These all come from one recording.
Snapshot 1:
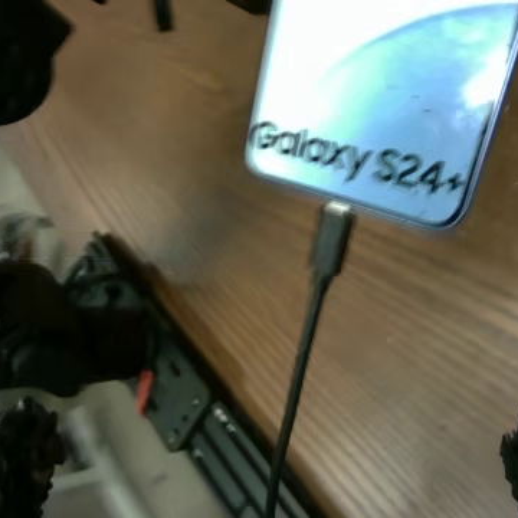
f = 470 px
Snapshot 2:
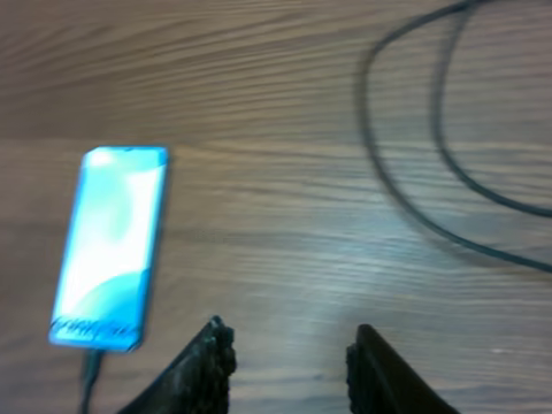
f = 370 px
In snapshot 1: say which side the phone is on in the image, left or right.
right
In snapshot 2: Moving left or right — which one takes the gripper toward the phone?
left
